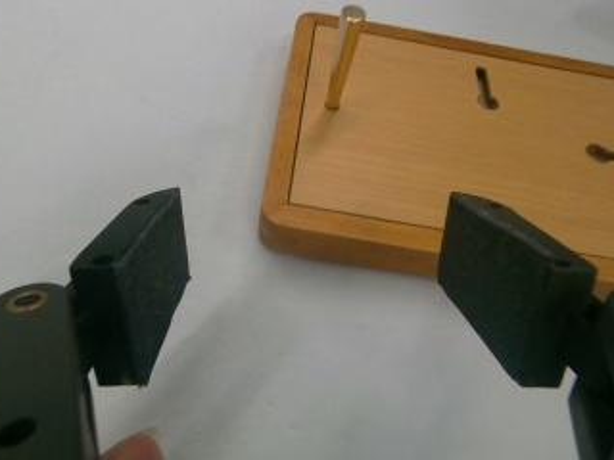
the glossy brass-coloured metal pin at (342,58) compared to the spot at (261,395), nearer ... spot at (261,395)
